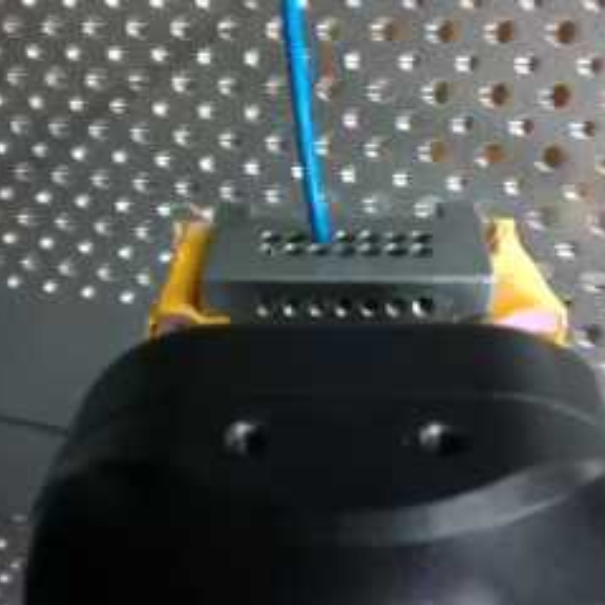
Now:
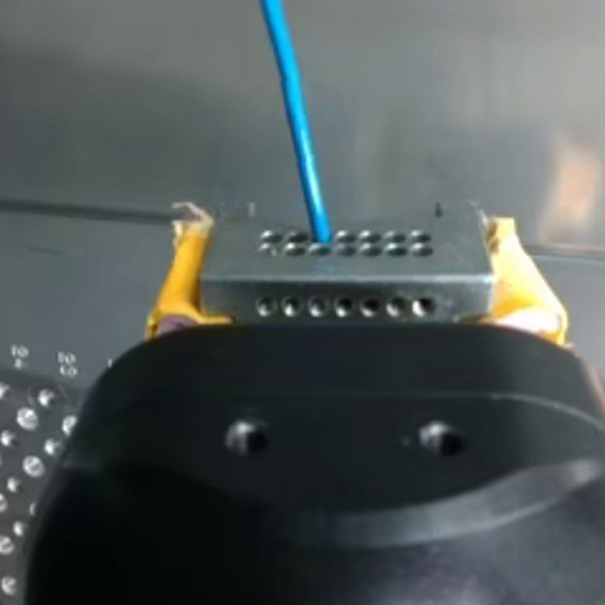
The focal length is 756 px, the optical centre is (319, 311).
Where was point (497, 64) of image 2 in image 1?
hidden
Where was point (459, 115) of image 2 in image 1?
hidden
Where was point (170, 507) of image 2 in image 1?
on the gripper
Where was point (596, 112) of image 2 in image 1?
hidden
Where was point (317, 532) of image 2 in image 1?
on the gripper
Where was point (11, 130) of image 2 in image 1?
hidden
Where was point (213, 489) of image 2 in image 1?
on the gripper
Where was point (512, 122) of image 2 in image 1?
hidden
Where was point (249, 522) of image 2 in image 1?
on the gripper
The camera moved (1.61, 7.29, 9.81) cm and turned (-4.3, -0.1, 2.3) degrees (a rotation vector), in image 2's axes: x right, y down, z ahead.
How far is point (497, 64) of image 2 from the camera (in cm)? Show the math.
Same point in image 1: hidden, so can't triangulate
Depth by eye ≈ 19.2 cm
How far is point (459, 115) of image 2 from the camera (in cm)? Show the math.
Same point in image 1: hidden, so can't triangulate
Depth by eye ≈ 19.9 cm
